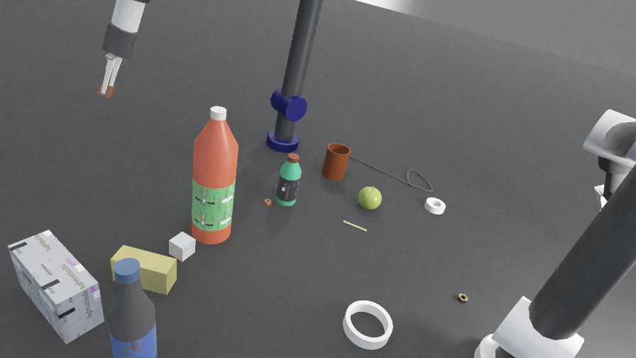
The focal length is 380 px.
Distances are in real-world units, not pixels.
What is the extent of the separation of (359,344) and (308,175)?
582 millimetres

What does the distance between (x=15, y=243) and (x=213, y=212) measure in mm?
335

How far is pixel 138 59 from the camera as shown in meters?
1.721

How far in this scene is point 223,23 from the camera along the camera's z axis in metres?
2.562

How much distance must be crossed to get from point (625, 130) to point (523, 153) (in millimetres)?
1041

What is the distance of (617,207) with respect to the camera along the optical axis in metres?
0.562

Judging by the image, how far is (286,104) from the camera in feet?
3.882

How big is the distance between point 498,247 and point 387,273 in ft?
1.264

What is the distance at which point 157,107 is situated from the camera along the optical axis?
1369 millimetres

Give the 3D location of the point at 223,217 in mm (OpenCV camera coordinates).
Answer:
(-207, 83, 837)

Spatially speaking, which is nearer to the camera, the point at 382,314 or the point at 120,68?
the point at 382,314

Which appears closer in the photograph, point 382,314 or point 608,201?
point 608,201

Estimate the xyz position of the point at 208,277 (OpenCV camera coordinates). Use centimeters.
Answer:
(-22.6, 20.2, 78.8)

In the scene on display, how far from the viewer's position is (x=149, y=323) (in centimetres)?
53.4

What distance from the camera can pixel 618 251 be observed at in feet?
1.839

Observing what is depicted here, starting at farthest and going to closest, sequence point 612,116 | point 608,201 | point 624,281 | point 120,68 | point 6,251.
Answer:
point 120,68 → point 624,281 → point 612,116 → point 6,251 → point 608,201

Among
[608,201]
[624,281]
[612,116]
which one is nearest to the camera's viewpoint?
[608,201]

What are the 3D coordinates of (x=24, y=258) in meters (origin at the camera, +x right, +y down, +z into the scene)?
(-0.477, 0.129, 0.622)

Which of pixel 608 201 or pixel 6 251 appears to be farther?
pixel 6 251

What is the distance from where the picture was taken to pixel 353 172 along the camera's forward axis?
1.261 meters

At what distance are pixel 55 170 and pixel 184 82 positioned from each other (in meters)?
0.755

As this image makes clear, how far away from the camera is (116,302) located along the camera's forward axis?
0.508 meters

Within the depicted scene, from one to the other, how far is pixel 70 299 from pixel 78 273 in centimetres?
4.7
